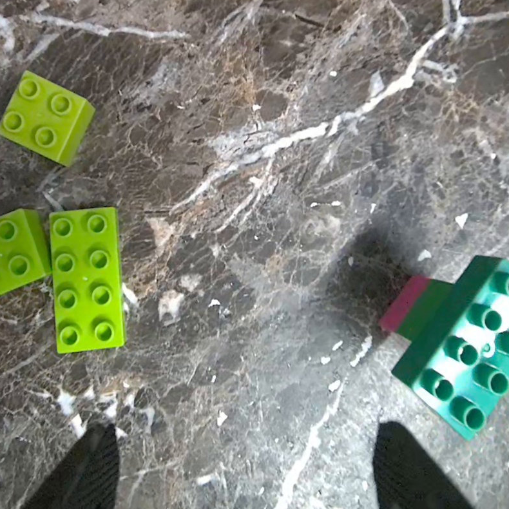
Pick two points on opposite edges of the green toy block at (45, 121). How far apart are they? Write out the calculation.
Physical size: about 3.1 cm
Edge pixels: (32, 150), (61, 88)
Apparent size = sqrt((61 - 32)^2 + (150 - 88)^2) = 68 px
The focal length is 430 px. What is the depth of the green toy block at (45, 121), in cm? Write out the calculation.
Distance = focal length * physical size / apparent size = 430 * 3.1 / 68 = 19.6 cm
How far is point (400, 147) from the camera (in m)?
0.238
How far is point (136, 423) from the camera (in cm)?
21.7
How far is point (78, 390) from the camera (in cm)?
21.6
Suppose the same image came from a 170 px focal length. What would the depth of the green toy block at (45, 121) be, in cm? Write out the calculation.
Distance = focal length * physical size / apparent size = 170 * 3.1 / 68 = 7.8 cm
